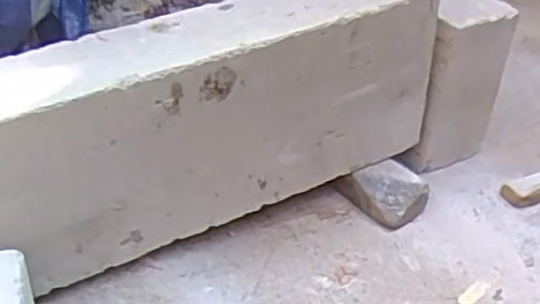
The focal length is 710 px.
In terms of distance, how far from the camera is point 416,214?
2.594 ft

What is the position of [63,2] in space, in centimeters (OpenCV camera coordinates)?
(-30.1, -21.8, 102.4)

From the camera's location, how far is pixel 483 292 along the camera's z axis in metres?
0.712

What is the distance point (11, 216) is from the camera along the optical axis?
0.605 m

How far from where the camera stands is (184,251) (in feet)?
2.397

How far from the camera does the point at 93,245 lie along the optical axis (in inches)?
25.98

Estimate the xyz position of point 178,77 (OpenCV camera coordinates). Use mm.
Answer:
(-80, -65, 616)

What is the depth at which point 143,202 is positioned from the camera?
26.31 inches

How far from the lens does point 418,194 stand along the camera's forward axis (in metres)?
0.785

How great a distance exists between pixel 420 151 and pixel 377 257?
159 millimetres

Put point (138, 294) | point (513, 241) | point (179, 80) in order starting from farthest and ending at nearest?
point (513, 241) → point (138, 294) → point (179, 80)

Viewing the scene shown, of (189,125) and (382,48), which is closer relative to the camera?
(189,125)

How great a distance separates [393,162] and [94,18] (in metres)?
0.619

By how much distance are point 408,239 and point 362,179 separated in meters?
0.084

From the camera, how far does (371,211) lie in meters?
0.797

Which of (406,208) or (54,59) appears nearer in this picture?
(54,59)

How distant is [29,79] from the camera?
1.930 feet

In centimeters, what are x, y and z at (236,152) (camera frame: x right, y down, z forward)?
(-3.3, 0.0, 68.8)

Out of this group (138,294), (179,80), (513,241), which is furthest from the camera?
(513,241)

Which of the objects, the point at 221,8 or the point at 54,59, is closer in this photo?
the point at 54,59

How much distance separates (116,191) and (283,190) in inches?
7.46

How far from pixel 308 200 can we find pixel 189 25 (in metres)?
0.245

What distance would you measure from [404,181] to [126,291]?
1.064 ft
